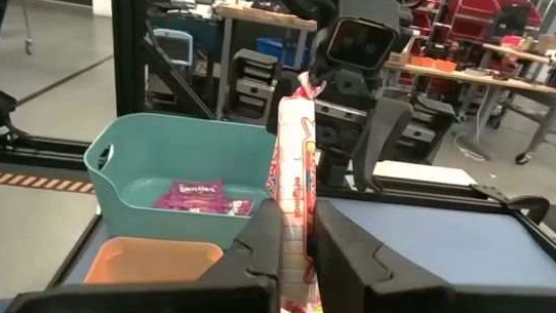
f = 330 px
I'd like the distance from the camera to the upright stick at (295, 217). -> ~101 mm.
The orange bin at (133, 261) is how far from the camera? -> ~358 mm.
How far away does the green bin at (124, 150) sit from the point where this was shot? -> ~494 mm.
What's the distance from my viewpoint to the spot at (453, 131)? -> ~3604 mm.
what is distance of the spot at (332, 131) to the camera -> ~291 mm.
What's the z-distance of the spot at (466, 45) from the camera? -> ~3532 mm.
